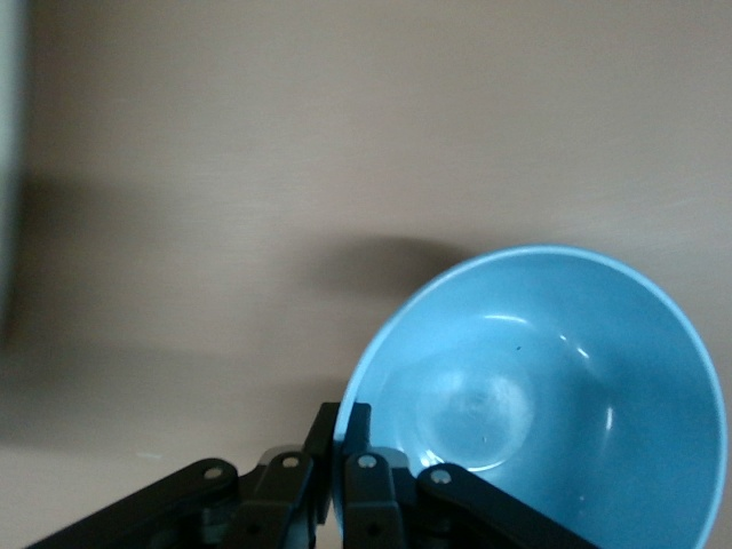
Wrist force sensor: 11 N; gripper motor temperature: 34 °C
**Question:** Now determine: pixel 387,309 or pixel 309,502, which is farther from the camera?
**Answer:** Pixel 387,309.

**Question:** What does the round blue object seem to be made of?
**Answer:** It seems to be made of a smooth, glossy material, such as plastic or glazed ceramic.

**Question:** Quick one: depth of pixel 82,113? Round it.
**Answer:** 8 inches.

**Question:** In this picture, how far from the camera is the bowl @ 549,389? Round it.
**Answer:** 7 inches.

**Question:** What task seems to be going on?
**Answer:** Gripping a bowl by its rim

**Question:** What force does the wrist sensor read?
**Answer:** 11 N

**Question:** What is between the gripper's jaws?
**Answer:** The rim of the blue bowl is between the black gripper's jaws.

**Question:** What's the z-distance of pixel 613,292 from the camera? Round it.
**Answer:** 6 inches.

